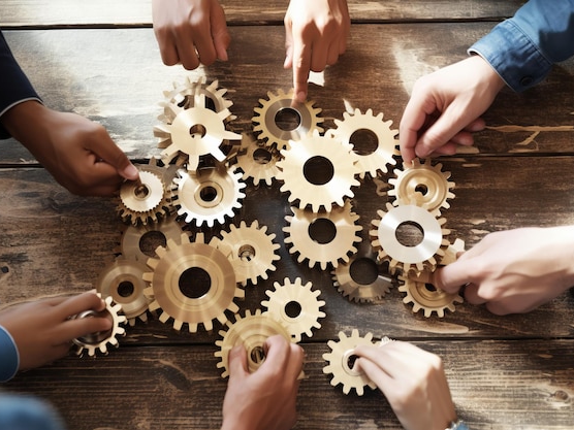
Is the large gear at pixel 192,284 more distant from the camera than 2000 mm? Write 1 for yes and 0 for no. 0
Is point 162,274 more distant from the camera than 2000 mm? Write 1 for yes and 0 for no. 0
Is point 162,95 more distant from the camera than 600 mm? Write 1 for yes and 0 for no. 1
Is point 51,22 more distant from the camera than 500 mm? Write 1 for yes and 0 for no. 1
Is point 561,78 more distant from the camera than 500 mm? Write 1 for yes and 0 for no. 1
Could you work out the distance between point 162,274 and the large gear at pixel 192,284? 4.4 cm
